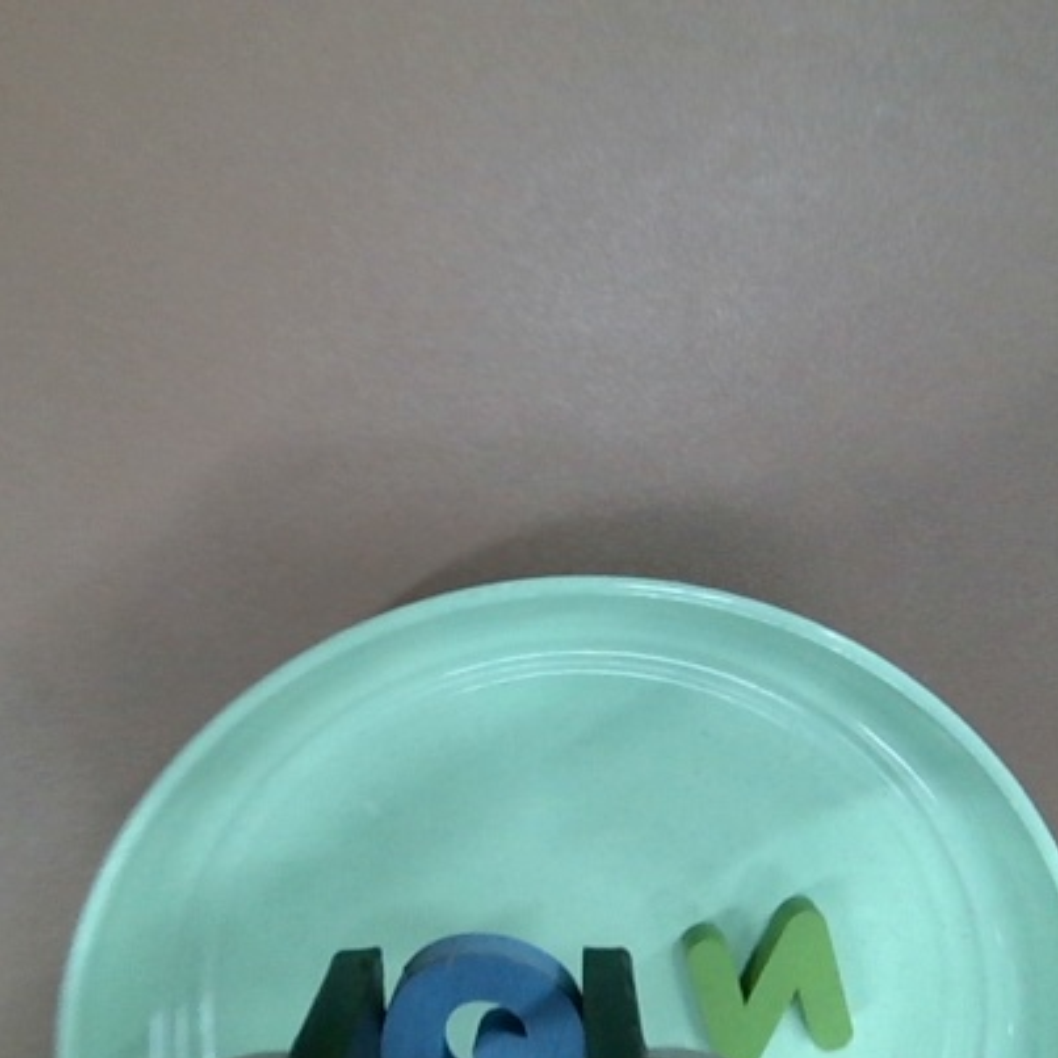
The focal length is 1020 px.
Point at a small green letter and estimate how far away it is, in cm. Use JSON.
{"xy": [794, 964], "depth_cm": 20.3}
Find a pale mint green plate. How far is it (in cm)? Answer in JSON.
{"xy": [560, 762], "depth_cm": 20.2}
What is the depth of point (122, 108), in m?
0.184
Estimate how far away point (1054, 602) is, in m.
0.201
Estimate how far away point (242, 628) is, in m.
0.201
